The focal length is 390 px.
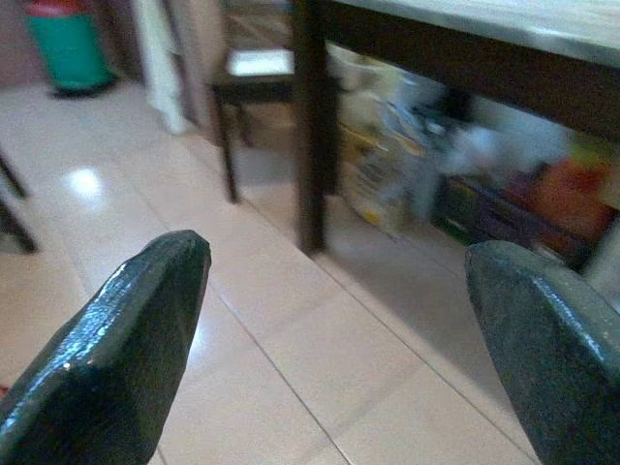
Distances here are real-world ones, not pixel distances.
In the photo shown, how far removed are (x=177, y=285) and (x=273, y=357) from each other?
0.874m

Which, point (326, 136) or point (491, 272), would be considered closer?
point (491, 272)

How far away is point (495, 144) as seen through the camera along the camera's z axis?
3.439 ft

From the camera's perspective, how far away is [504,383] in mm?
84

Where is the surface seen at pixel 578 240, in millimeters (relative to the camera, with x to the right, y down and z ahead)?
(621, 28, 912)

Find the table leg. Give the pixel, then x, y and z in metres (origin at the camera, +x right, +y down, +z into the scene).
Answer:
[311, 126], at (-0.001, -0.226, 0.870)

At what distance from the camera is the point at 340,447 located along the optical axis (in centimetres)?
76.7

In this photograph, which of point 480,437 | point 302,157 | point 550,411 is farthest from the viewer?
point 302,157

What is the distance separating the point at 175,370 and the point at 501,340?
2.74 inches

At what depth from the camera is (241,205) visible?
1.314 meters

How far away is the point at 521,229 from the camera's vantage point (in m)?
1.009

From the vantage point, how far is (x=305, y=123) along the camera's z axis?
0.866 metres

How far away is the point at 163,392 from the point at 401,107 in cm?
116.9

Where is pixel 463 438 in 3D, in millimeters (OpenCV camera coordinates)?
(298, 412, 769)

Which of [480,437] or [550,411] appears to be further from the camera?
[480,437]

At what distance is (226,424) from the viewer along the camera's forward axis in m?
0.801

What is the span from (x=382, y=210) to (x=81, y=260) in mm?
896

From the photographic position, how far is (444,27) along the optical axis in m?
0.508
